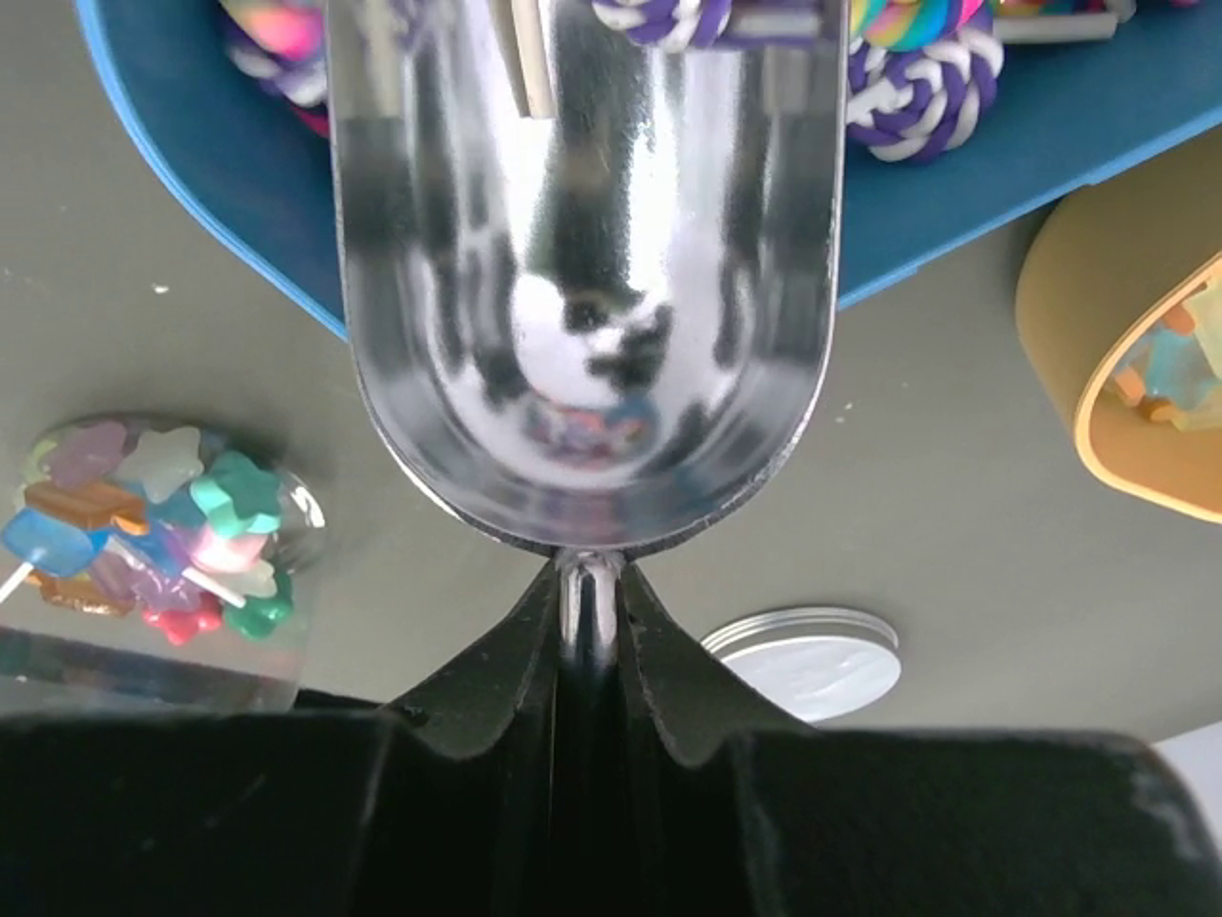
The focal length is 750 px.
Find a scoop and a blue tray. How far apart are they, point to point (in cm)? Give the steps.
Scoop: at (592, 291), depth ≈ 9.8 cm
Blue tray: at (1079, 113), depth ≈ 10.9 cm
Difference across the image ≈ 7.7 cm
Depth difference = 10.9 - 9.8 = 1.1 cm
Distance = sqrt(difference across the image^2 + depth difference^2) = sqrt(7.7^2 + 1.1^2) = 7.8 cm
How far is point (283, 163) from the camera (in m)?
0.116
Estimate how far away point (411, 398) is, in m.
0.095
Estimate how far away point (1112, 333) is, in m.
0.129
